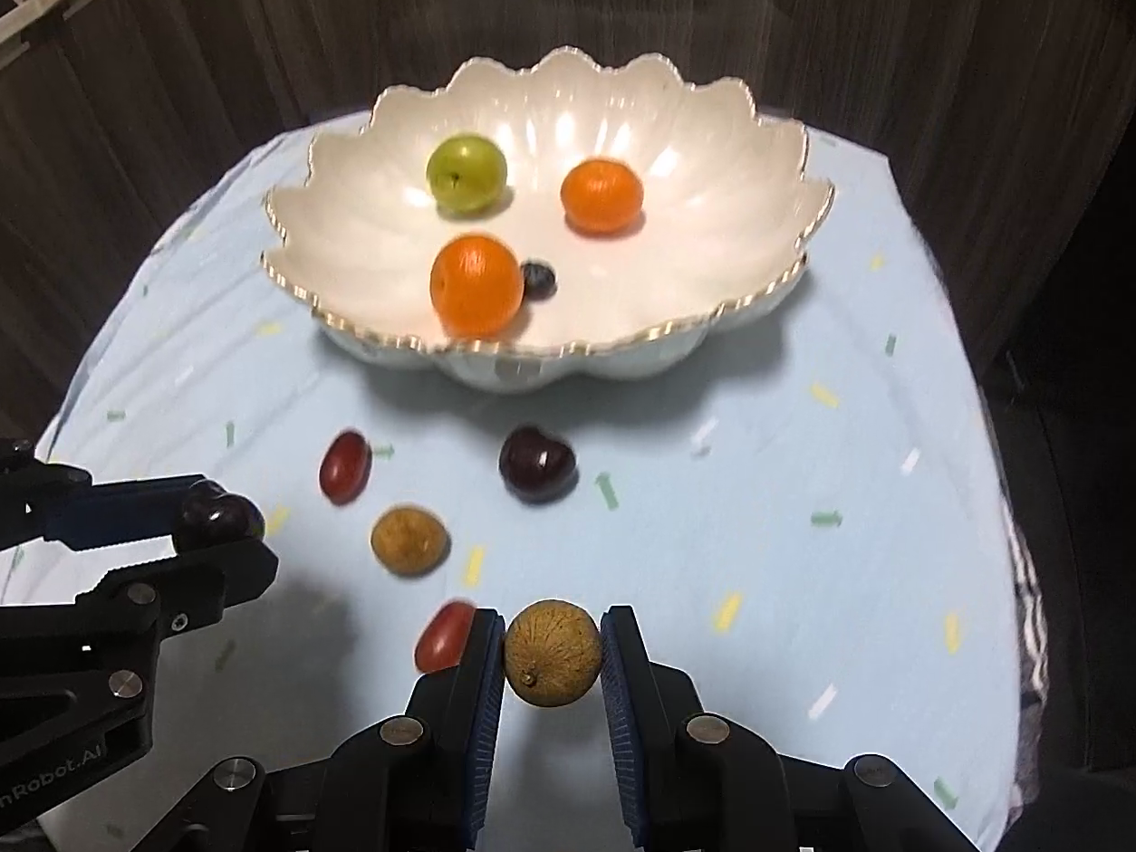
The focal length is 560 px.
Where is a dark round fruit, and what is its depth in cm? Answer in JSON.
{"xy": [540, 465], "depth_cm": 21.1}
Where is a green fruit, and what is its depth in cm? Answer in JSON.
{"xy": [464, 167], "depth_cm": 27.8}
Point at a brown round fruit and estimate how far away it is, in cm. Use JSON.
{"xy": [550, 646], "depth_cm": 10.5}
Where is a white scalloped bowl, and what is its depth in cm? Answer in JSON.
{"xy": [731, 204], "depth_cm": 27.7}
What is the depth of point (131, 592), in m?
0.098
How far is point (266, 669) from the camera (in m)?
0.196
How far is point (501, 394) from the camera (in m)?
0.251
